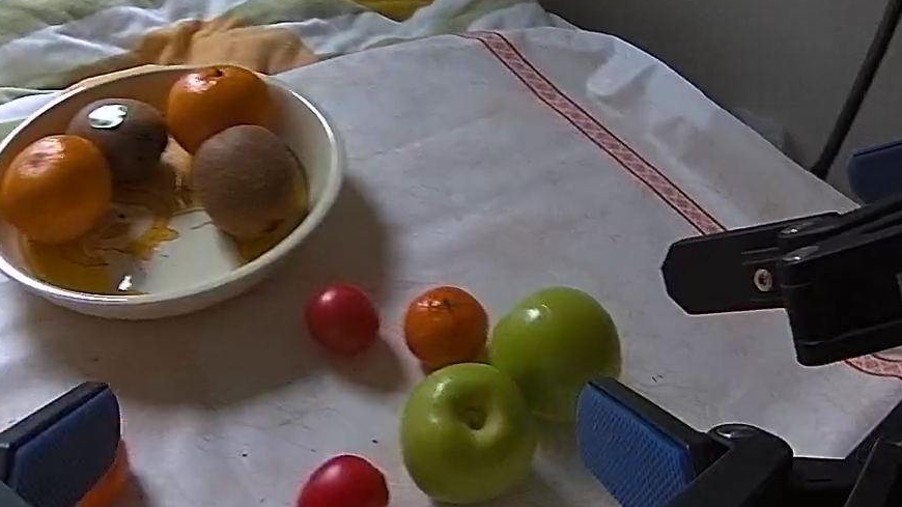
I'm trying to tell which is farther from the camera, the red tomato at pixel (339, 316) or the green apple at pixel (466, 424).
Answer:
The red tomato.
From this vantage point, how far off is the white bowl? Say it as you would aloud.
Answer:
Fifteen inches.
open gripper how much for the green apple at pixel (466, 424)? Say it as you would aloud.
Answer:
Two inches.
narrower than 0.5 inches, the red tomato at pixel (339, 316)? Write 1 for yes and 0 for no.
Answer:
0
